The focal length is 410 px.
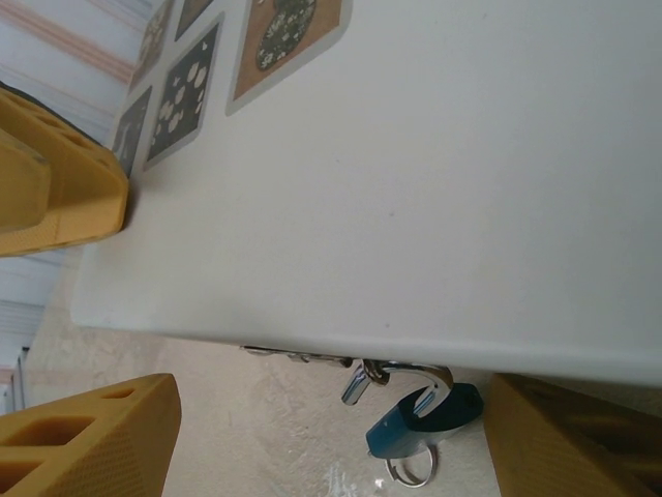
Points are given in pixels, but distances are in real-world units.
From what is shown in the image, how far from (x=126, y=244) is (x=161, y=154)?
0.091ft

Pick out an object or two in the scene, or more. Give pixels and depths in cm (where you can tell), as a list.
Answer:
- white box (414, 155): 4.8 cm
- small ring (412, 471)

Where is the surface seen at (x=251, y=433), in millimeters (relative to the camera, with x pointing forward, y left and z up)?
(186, 35, -86)

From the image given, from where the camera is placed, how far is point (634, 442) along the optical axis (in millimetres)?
69

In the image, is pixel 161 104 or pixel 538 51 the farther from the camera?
pixel 161 104

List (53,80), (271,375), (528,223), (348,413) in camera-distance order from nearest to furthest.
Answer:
(528,223), (348,413), (271,375), (53,80)

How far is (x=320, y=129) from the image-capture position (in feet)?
0.21

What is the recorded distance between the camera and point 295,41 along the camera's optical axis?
2.98 inches

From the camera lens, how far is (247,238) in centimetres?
7.1

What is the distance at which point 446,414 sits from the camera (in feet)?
0.34

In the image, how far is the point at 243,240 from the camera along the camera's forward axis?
7.1 centimetres

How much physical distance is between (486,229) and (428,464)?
10.8 centimetres

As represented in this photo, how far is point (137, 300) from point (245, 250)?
0.153 ft

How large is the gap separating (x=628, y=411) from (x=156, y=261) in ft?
0.33

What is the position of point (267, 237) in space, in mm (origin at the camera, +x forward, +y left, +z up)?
(66, 10, 1)

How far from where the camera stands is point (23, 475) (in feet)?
0.20

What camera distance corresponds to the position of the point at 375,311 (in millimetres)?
47

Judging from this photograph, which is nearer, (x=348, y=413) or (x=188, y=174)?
(x=188, y=174)
